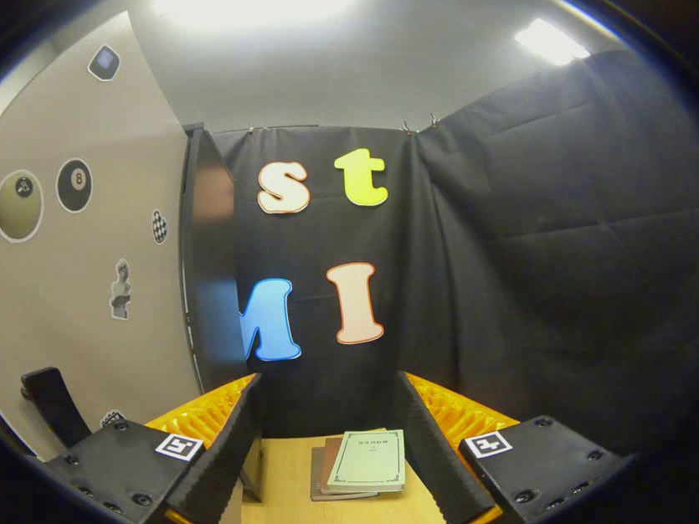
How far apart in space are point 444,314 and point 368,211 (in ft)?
1.668

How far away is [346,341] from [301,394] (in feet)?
0.874

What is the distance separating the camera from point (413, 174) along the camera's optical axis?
1018 millimetres

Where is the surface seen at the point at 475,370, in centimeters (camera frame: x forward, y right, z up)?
(76.2, 43.4, -40.8)

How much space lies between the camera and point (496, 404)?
674mm

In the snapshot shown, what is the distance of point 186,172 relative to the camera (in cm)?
35.9

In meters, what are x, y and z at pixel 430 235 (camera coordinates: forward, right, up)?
(0.936, 0.296, 0.109)

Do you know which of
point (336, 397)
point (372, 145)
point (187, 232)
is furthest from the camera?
point (372, 145)

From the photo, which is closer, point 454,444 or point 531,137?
point 454,444

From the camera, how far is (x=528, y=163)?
64.2 cm

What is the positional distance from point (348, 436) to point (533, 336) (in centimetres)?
62.8

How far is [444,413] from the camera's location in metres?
0.095

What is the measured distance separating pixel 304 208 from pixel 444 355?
0.770 meters

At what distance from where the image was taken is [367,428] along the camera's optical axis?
33.18 inches

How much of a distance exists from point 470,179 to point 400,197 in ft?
0.942

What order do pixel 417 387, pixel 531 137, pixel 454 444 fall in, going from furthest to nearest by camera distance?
pixel 531 137 > pixel 417 387 > pixel 454 444

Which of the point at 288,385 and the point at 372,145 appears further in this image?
the point at 372,145

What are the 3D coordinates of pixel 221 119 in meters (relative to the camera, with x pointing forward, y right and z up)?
(0.983, -0.585, 0.770)

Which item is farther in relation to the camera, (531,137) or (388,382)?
(388,382)

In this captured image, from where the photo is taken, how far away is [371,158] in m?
1.041

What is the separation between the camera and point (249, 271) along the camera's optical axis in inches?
31.90

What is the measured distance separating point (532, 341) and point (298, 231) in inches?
33.91

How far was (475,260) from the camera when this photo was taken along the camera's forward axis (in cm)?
82.5
